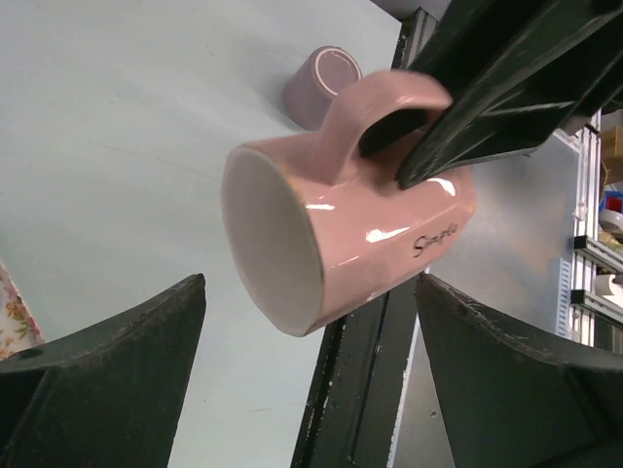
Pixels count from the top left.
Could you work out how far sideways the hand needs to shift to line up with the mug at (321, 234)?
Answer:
Right by 0.4 cm
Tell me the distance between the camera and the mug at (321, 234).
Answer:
13.1 cm
